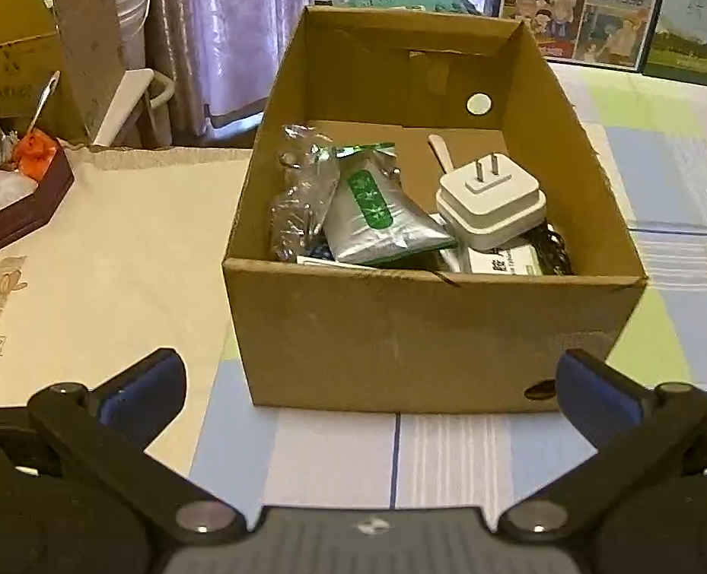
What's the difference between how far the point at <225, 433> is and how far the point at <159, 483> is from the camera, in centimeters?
27.1
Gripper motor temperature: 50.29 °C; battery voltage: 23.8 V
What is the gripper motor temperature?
50.29 °C
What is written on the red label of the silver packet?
The label is green, not red.
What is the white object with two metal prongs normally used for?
It plugs into a wall outlet to supply power to devices.
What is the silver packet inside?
The silver packet is inside an open cardboard box.
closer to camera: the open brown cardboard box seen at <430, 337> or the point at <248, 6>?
open brown cardboard box seen at <430, 337>
